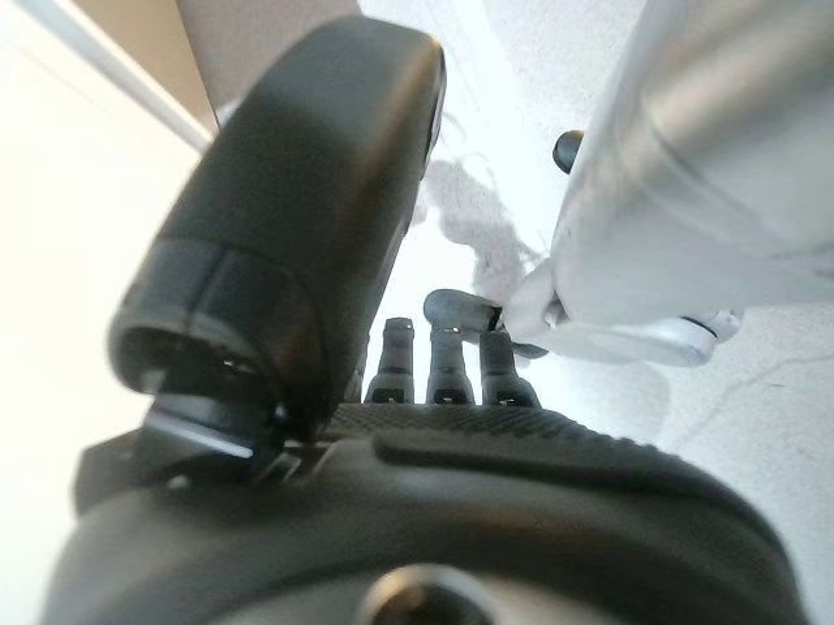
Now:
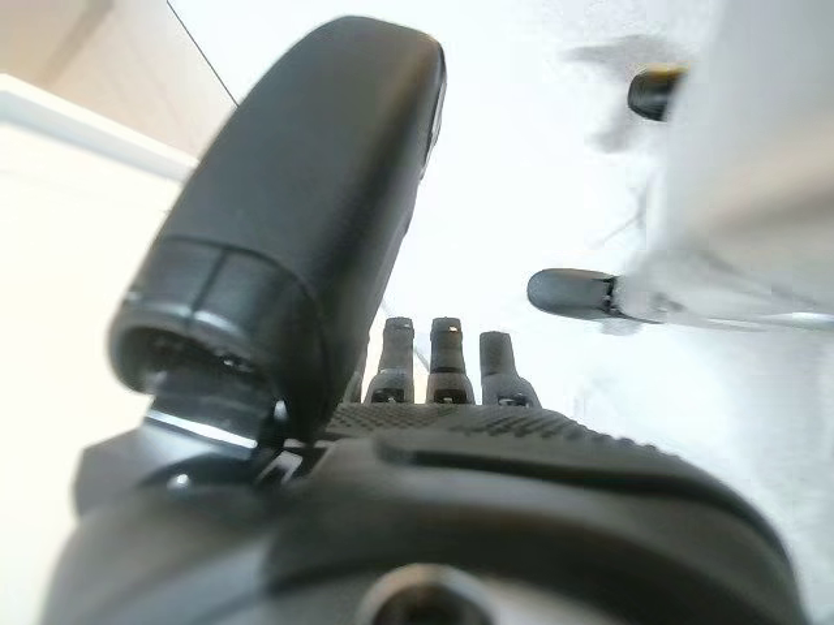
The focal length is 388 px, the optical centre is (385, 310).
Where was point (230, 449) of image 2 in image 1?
moved
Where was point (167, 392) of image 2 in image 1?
on the gripper
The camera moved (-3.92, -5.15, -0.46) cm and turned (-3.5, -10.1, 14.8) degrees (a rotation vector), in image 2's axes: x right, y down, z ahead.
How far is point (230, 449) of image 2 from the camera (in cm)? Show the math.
Same point in image 1: it moved, so can't triangulate
Depth ≈ 4.9 cm
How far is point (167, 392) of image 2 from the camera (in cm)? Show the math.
Same point in image 1: it moves with the camera, so can't triangulate
Depth ≈ 5.0 cm
